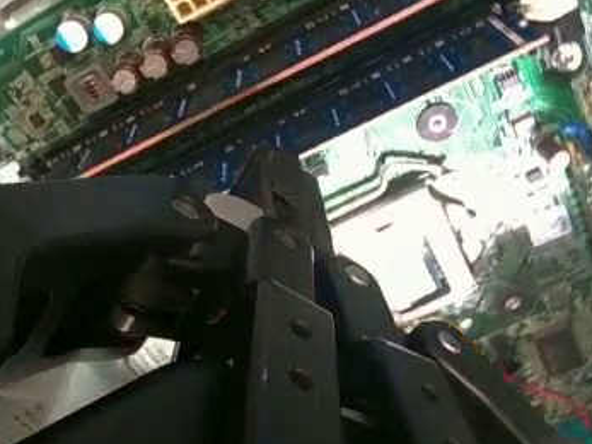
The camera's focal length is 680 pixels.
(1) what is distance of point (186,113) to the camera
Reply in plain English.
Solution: As far as I can tell, point (186,113) is 163 millimeters from the camera.
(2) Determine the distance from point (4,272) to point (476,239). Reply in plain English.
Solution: The actual distance between point (4,272) and point (476,239) is close to 172 millimeters.
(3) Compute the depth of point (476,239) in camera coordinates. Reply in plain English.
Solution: From the viewpoint of this photo, point (476,239) is 221 millimeters away.
